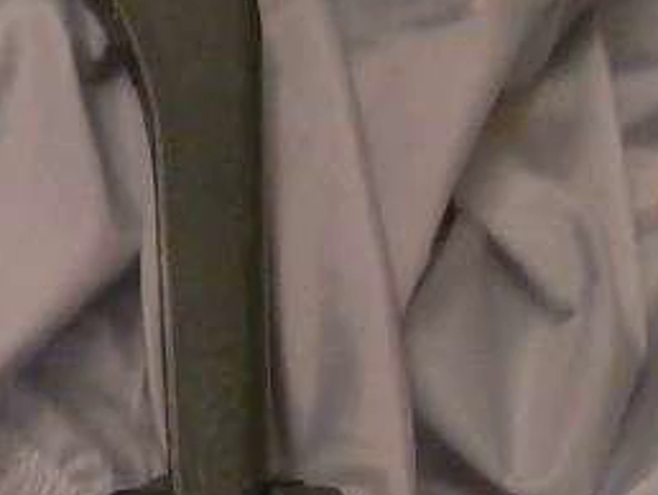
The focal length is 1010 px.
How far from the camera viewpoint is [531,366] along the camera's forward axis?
26.9cm

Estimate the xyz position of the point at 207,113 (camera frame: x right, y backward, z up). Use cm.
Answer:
(-2.8, -22.8, 3.0)

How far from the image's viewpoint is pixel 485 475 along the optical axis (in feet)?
0.818

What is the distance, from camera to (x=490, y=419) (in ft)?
0.844

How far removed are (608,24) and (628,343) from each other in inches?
5.10

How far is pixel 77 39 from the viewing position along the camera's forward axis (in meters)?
0.251

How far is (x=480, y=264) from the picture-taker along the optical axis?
28.0 cm

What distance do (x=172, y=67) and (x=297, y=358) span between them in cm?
7.2

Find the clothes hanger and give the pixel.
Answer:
[164,14]

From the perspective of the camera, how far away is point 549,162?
0.310 m

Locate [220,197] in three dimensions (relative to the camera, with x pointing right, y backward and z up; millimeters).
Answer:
(-24, -221, 11)

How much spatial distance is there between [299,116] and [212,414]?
0.089 m

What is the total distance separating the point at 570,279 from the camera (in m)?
0.278

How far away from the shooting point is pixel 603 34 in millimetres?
353

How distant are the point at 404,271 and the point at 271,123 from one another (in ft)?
0.164
